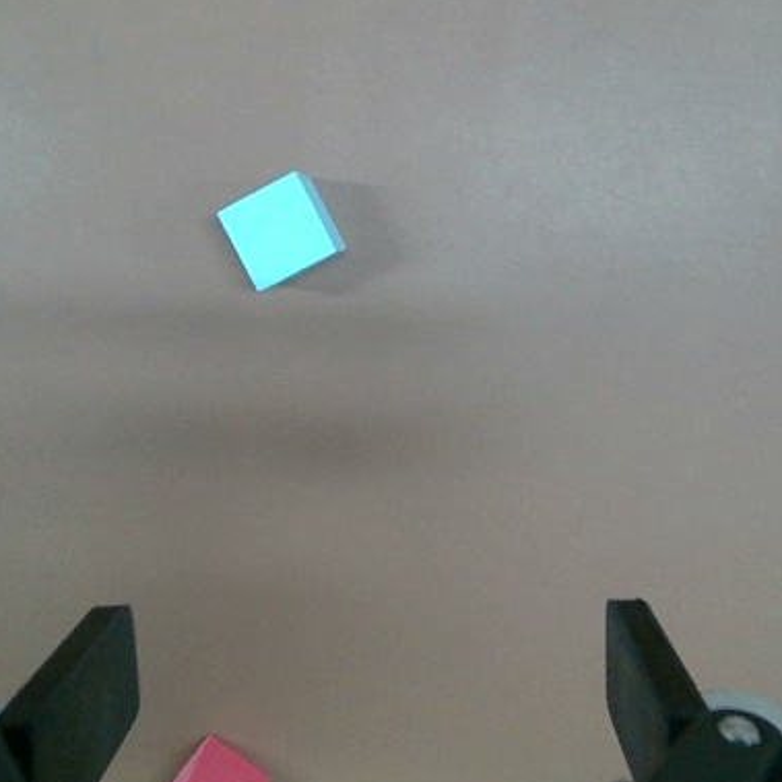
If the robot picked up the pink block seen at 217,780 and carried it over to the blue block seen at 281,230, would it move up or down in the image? Up.
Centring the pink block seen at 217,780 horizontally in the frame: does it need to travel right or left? Right.
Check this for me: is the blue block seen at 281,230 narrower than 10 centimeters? Yes.
